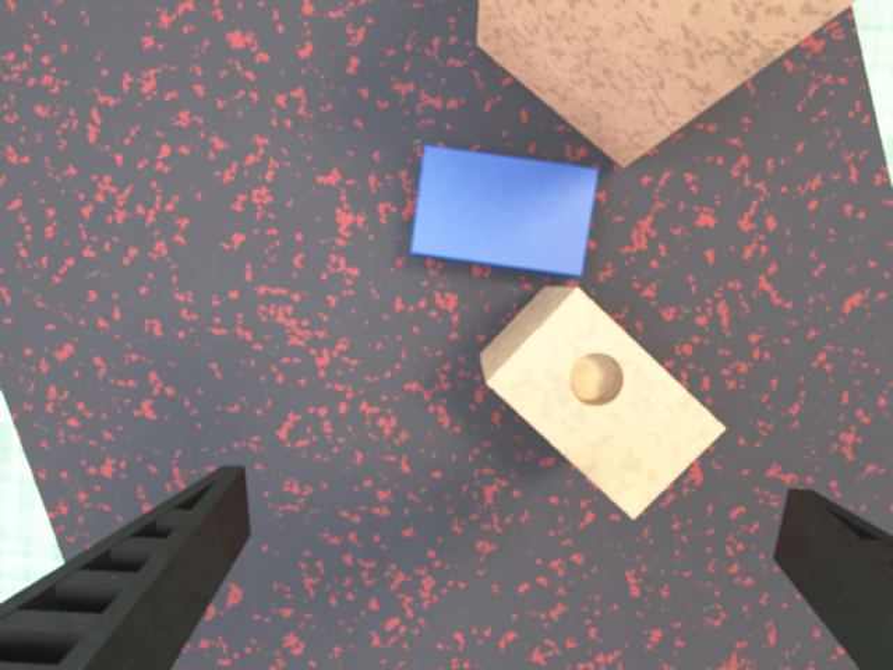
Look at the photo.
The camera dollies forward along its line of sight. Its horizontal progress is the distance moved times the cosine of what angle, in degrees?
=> About 84 degrees.
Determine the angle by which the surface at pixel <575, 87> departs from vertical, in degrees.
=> About 0 degrees.
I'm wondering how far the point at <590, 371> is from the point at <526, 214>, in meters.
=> About 0.063 m.
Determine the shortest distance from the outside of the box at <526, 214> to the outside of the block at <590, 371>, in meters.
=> About 0.005 m.
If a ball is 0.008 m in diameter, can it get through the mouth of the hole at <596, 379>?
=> Yes.
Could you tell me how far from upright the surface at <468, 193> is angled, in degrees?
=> About 90 degrees.
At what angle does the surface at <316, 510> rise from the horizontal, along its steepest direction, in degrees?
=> About 0 degrees.
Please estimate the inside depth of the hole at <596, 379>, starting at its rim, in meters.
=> About 0.010 m.
